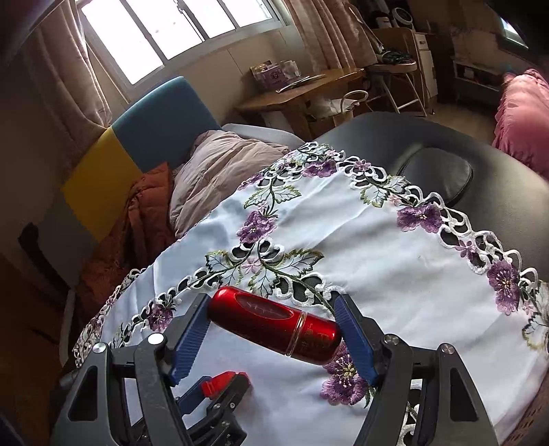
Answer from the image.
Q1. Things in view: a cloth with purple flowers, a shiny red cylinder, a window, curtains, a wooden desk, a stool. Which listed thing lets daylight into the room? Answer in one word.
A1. Window

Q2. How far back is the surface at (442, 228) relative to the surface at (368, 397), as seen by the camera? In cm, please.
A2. It's 5.8 centimetres deeper.

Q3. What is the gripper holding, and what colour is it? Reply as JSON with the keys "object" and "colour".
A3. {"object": "shiny cylinder", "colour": "red"}

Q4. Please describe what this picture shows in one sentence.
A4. A black gripper holds a shiny red cylinder above a white cloth embroidered with purple flowers, in a room with a window, curtains and a wooden desk.

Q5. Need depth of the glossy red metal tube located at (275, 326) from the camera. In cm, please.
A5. The camera is 9.6 centimetres from the glossy red metal tube located at (275, 326).

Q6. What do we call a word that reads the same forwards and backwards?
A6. It is called a palindrome.

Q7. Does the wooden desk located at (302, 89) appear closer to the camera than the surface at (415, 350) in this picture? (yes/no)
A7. no

